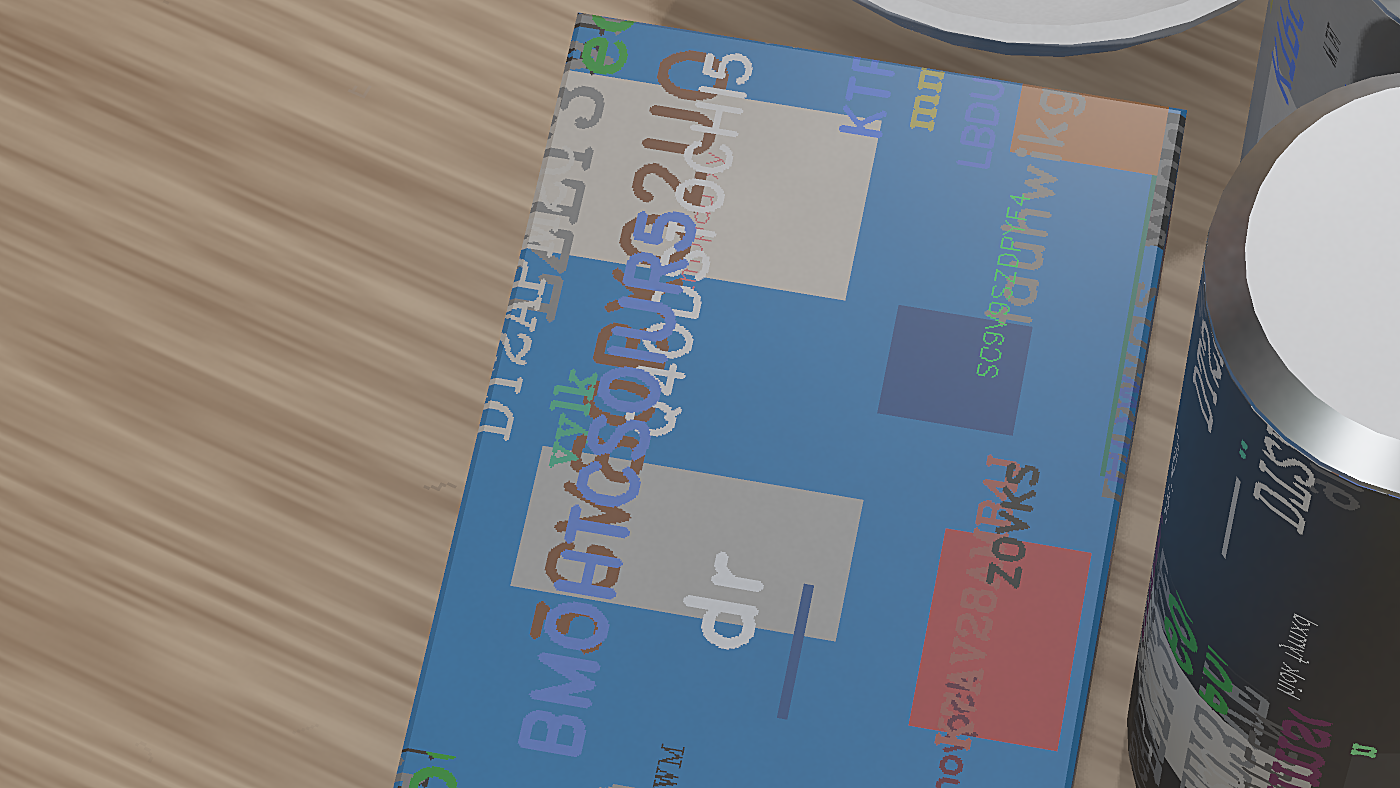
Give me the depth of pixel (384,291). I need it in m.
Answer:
0.685 metres
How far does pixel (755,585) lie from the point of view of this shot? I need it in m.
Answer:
0.624 metres
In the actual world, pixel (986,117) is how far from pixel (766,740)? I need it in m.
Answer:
0.094 metres
